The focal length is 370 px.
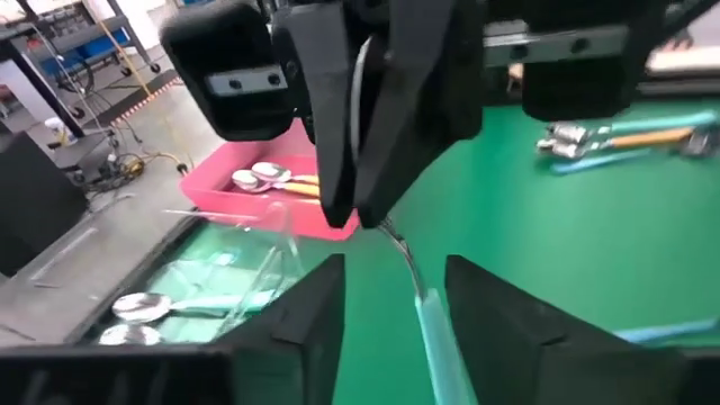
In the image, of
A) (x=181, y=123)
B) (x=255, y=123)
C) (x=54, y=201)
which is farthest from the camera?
(x=181, y=123)

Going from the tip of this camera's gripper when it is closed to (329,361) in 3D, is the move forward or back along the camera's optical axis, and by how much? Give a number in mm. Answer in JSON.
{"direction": "back", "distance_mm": 30}

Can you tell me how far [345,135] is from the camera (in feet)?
0.359

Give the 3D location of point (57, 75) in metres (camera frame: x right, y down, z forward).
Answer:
(-2.499, -1.063, 2.950)

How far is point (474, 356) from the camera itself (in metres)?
0.085

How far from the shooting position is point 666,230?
0.356 metres

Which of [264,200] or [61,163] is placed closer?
[264,200]

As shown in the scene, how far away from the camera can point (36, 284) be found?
0.360 m

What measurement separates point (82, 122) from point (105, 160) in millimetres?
740

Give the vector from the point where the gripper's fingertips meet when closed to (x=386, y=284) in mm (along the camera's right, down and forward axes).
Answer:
(14, 62, 271)

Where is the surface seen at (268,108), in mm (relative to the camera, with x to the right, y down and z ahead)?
(-48, -49, 184)

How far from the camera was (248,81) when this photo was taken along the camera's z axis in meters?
0.165

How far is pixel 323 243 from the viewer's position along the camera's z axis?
1.464 ft

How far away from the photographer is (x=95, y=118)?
3.201m

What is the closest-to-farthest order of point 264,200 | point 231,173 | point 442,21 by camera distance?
1. point 442,21
2. point 264,200
3. point 231,173

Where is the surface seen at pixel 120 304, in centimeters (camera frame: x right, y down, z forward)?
(-27.2, 11.0, 40.5)

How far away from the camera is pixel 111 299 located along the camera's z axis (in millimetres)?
428

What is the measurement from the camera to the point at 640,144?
451mm

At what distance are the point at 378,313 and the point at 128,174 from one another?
9.373 ft

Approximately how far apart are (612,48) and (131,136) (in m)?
3.657

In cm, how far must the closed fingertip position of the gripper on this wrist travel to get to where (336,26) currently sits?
8.5

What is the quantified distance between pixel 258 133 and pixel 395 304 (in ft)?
0.766

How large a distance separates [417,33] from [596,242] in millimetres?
339

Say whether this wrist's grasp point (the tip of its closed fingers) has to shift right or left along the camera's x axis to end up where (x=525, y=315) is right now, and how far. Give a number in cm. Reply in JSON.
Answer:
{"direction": "right", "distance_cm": 2.0}

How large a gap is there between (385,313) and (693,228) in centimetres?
31.1

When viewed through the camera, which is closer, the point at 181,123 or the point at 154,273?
the point at 154,273

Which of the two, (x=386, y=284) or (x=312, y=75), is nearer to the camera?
(x=312, y=75)
